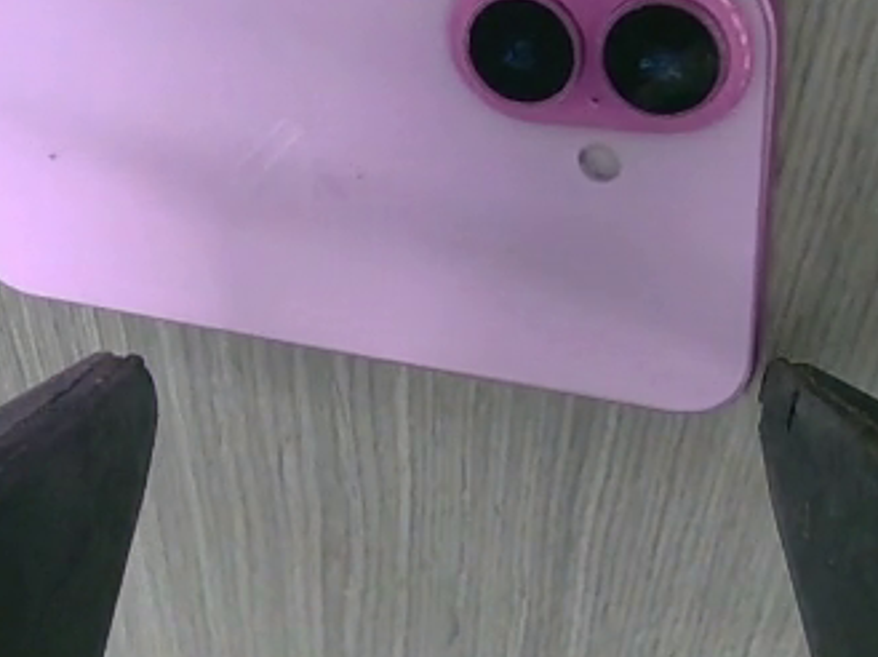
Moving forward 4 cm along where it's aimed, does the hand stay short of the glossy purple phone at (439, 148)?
nope
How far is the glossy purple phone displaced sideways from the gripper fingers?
0.2 cm to the left.
